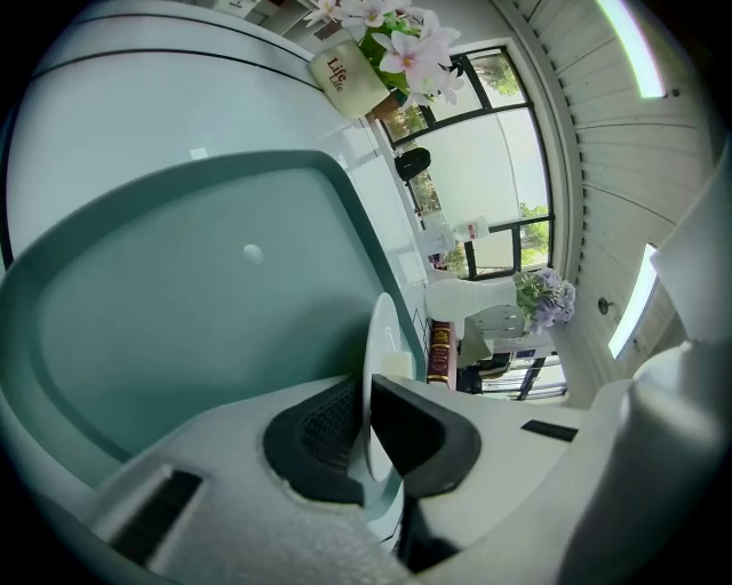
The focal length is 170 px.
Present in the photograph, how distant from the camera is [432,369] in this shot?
34.3 cm

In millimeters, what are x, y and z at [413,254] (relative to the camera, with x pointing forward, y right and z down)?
(371, 107, -79)

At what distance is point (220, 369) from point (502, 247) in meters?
3.500

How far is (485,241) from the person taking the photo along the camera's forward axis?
2550mm

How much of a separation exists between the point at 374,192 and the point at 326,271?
17.8cm

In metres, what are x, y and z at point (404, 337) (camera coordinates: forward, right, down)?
(0.251, 0.058, 0.072)

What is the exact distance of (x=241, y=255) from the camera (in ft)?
0.260

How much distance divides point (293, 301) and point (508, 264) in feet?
11.970

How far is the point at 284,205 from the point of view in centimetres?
10.6

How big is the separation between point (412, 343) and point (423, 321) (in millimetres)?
121

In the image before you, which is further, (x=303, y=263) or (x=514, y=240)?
(x=514, y=240)

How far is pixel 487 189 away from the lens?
2.058m

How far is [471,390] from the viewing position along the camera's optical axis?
218.1 centimetres

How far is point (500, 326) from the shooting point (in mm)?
2500

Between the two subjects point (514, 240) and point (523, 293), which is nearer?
point (523, 293)

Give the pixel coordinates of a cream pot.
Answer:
(349,78)

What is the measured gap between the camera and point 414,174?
2080 mm

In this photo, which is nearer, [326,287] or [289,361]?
[289,361]
